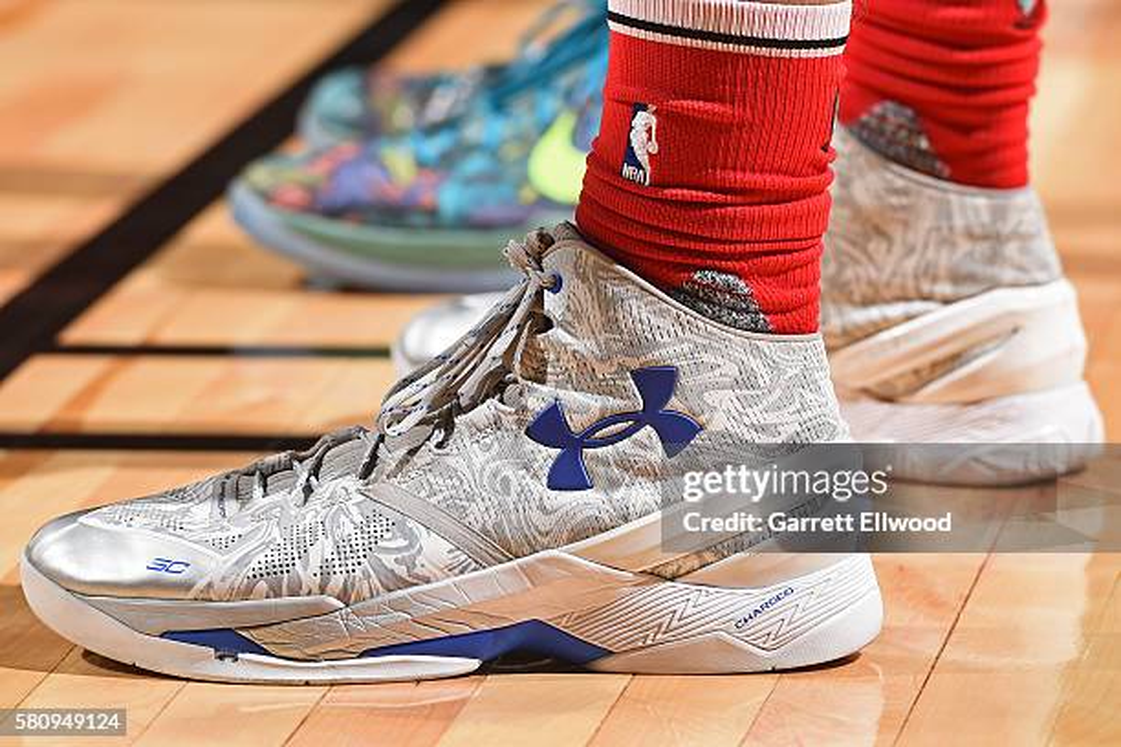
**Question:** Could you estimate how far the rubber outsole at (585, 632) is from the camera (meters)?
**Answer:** 1.228 meters

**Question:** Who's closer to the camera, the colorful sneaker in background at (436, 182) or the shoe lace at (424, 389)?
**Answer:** the shoe lace

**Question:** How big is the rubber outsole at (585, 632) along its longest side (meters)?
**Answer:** 0.298 meters

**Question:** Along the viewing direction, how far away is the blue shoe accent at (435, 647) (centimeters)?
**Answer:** 122.9 centimeters

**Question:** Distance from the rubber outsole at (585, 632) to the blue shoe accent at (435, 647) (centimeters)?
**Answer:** 5.5 centimeters

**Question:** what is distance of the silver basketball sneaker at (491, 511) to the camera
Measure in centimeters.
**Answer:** 121.6 centimeters

